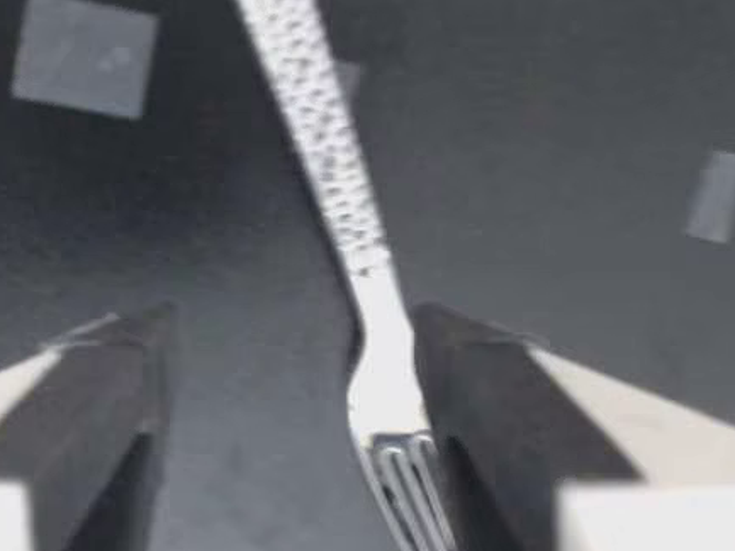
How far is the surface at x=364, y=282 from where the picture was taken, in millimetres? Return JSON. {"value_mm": 219}
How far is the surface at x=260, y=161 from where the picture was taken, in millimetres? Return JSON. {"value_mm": 210}
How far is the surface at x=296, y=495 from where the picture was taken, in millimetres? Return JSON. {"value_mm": 231}
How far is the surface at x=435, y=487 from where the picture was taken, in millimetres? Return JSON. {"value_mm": 237}
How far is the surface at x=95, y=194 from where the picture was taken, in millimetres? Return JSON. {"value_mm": 202}
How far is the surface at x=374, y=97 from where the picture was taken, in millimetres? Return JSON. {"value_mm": 213}
